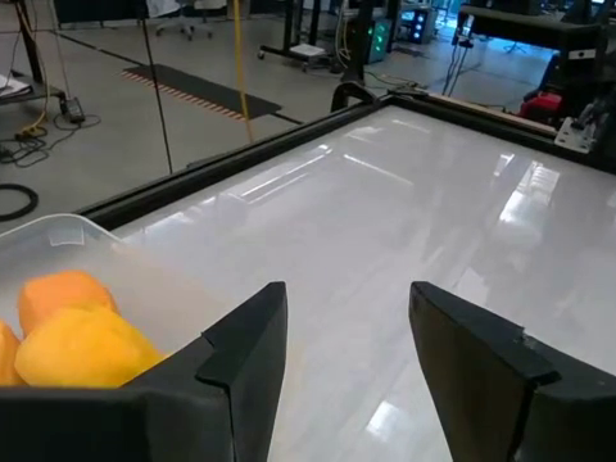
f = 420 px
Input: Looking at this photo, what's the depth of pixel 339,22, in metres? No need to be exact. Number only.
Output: 4.48
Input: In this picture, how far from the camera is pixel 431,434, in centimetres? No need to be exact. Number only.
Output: 23
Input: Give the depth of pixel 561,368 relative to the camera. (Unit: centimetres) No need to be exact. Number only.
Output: 6
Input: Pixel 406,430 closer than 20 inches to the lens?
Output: yes
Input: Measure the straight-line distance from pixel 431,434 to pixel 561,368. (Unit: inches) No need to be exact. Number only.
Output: 8
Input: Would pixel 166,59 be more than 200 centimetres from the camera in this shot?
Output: yes
